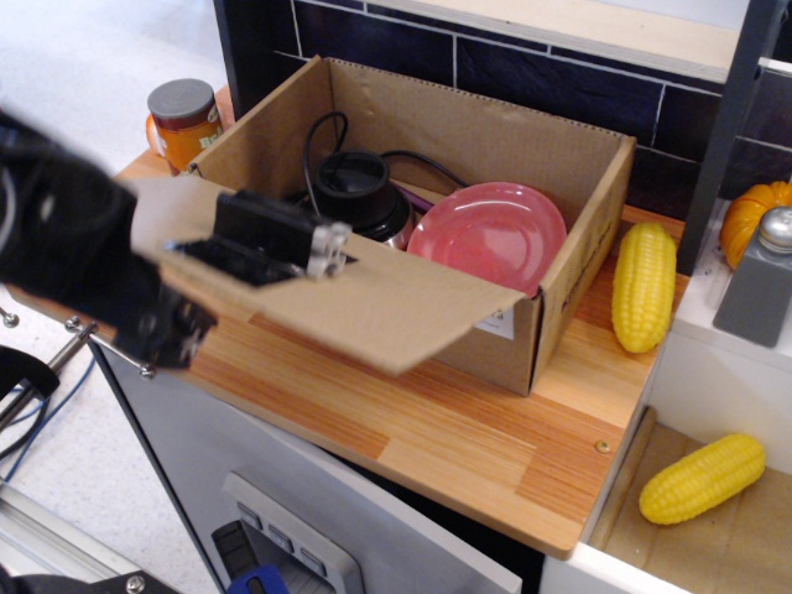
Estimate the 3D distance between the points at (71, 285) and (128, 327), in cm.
2.6
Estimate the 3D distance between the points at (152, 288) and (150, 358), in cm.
2.6
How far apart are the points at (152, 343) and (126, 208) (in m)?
0.049
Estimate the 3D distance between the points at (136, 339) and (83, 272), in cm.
3.0
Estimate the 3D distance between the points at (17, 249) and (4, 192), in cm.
1.8
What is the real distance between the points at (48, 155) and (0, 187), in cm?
1.7
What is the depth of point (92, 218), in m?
0.253
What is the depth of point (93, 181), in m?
0.246
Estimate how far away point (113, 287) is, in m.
0.261
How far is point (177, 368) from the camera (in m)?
0.303
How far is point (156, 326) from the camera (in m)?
0.254
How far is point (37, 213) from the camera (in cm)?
23.2
